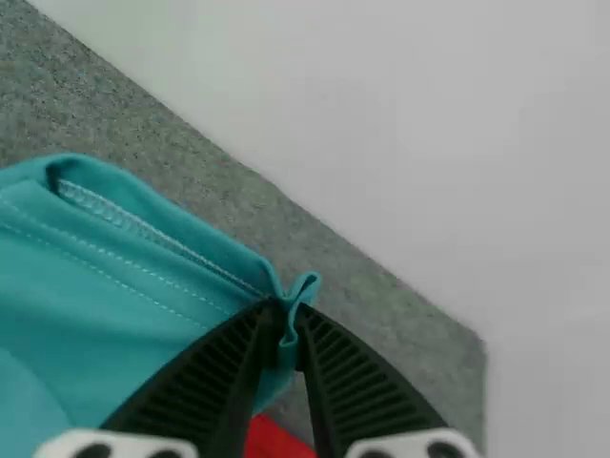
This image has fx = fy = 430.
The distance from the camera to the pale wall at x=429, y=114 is 0.381 metres.
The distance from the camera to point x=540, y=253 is 0.463 metres.
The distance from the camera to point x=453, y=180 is 0.426 metres.
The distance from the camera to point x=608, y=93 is 0.324 metres.
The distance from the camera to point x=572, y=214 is 0.414 metres.
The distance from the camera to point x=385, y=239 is 0.519 metres.
